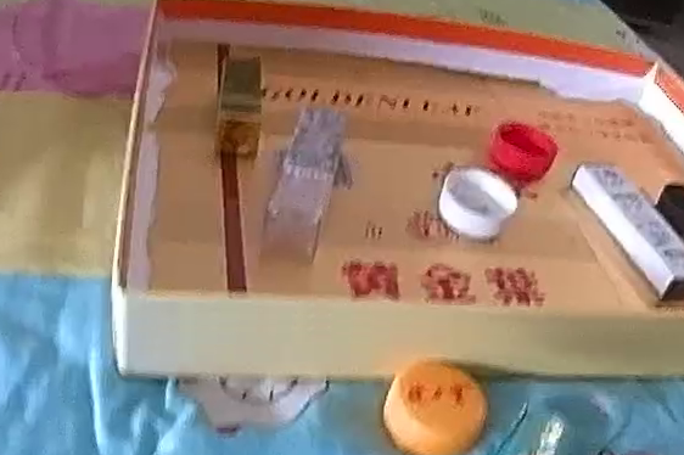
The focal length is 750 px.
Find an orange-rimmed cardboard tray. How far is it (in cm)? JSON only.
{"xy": [659, 127], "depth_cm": 40.5}
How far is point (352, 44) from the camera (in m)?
0.38
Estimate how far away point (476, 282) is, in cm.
27.3
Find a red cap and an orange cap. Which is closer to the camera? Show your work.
Red cap: pixel (523, 155), depth ≈ 32.4 cm
Orange cap: pixel (436, 408), depth ≈ 21.4 cm
Depths: 21.4 < 32.4
Answer: orange cap
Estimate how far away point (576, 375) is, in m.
0.24
